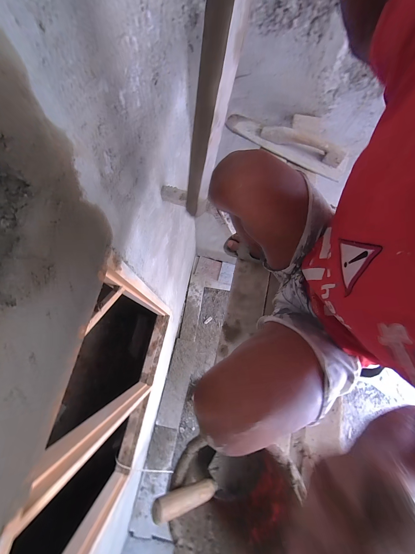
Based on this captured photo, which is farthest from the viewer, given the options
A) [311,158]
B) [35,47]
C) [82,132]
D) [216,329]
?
[216,329]

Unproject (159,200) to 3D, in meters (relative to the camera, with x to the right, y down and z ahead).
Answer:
(-0.189, -0.301, 0.842)

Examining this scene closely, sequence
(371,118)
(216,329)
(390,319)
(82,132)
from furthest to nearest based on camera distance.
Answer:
1. (216,329)
2. (371,118)
3. (82,132)
4. (390,319)

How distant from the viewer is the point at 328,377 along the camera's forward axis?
318 mm

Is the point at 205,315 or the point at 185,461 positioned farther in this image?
the point at 205,315

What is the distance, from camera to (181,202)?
2.818 ft

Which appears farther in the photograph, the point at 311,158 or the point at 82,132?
the point at 311,158

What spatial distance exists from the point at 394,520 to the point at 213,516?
0.523 m

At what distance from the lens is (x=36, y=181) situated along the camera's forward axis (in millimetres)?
302

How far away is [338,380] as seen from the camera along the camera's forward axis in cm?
32.8

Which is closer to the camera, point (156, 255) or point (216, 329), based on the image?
point (156, 255)

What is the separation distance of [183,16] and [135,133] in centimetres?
47.6

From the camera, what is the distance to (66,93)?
1.061ft

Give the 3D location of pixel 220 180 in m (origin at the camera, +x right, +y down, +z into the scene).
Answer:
(0.018, -0.137, 0.303)

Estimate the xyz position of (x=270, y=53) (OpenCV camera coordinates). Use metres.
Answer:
(0.220, -0.774, 0.743)

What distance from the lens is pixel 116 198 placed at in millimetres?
527

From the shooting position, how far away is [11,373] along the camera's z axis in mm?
318

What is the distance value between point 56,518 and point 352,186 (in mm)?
1802

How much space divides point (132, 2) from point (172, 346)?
243.1 centimetres

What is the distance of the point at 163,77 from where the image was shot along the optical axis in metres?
0.651

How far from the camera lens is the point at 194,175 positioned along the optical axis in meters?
0.584

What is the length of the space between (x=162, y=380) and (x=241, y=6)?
262.3 centimetres

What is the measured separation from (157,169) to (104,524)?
1735 millimetres
